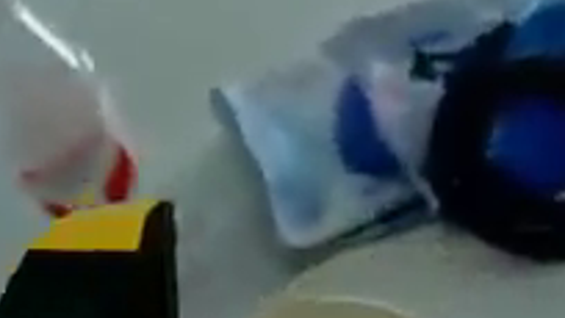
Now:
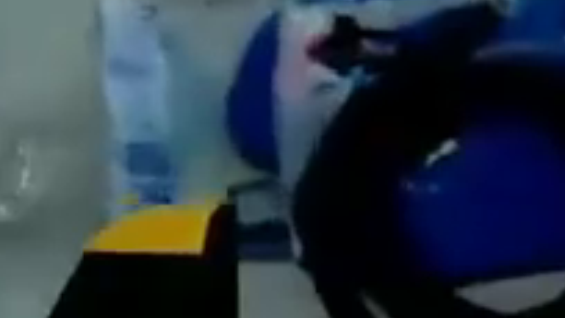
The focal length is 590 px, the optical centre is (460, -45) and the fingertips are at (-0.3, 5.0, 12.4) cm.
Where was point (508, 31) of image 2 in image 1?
[517, 43]
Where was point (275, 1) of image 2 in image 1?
[347, 68]
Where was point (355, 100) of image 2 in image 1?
[445, 98]
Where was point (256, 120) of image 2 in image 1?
[363, 145]
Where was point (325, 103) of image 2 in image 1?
[430, 102]
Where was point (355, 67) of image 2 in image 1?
[438, 77]
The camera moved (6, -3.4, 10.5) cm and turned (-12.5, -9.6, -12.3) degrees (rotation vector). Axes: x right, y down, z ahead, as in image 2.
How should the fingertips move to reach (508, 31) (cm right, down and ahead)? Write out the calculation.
Match in image 1: (517, 43)
Lens distortion: small
Without the rotation = (517, 43) rotated by (12.5, 9.6, 12.3) degrees = (611, -64)
Disparity in x = 611 - 508 = 103 px
Pixels from centre = 611 - 460 = 151 px
Depth = (focal length × move right - pixels from centre × move ahead) / disparity = (590 × 6 - 151 × 10.5) / 103 = (3540 - 1585.5) / 103 = 1954.5 / 103 = 19.0 cm
Right of the camera = (x - centre x) × depth / focal length = (508 - 460) × 19.0 / 590 = 1.5 cm
Down from the camera = (y - centre y) × depth / focal length = (31 - (-45)) × 19.0 / 590 = 2.4 cm
Offset = (right, down, depth) - fingertips = (1.5, 2.4, 19.0) - (-0.3, 5.0, 12.4) = (1.8, -2.6, 6.6) cm
Between the fingers? no
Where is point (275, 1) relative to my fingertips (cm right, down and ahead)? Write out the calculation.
Match in image 1: (347, 68)
Lens distortion: small
Without the rotation = (347, 68) rotated by (12.5, 9.6, 12.3) degrees = (441, -78)
Disparity in x = 441 - 275 = 166 px
Pixels from centre = 441 - 460 = -19 px
Depth = (focal length × move right - pixels from centre × move ahead) / disparity = (590 × 6 - (-19) × 10.5) / 166 = (3540 - (-199.5)) / 166 = 3739.5 / 166 = 22.5 cm
Right of the camera ≈ -7.3 cm
Down from the camera ≈ 1.8 cm
Offset = (right, down, depth) - fingertips = (-7.3, 1.8, 22.5) - (-0.3, 5.0, 12.4) = (-7.0, -3.2, 10.1) cm
Between the fingers? no
